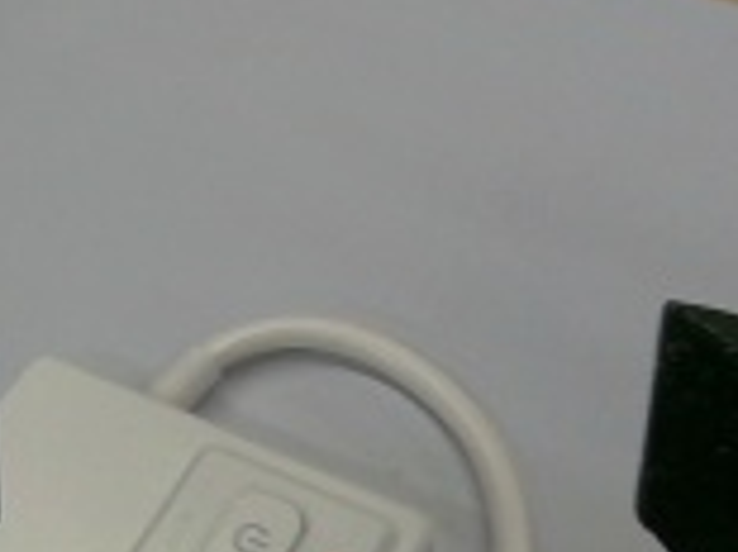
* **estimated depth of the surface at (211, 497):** 17.4 centimetres.
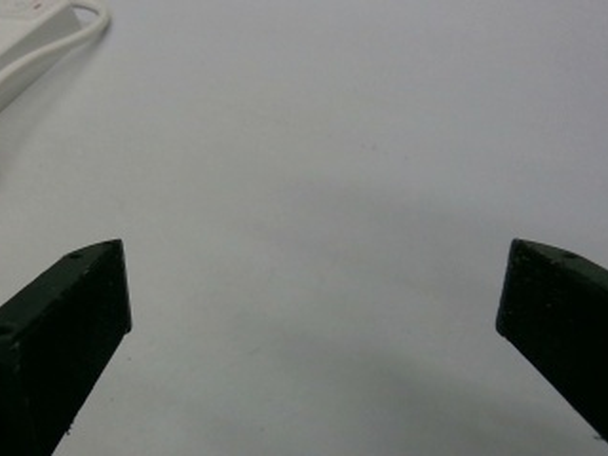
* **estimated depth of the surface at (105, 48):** 26.7 centimetres.
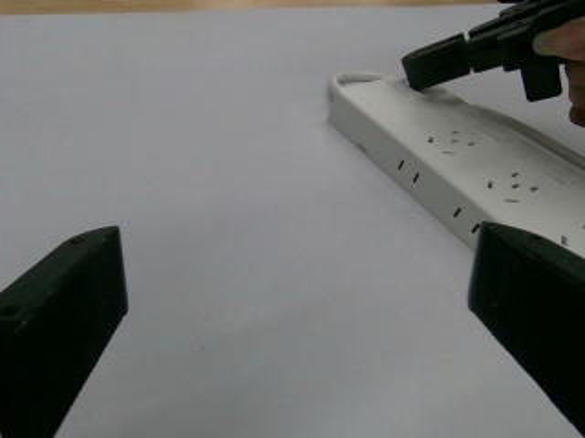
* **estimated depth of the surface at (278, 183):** 23.4 centimetres.
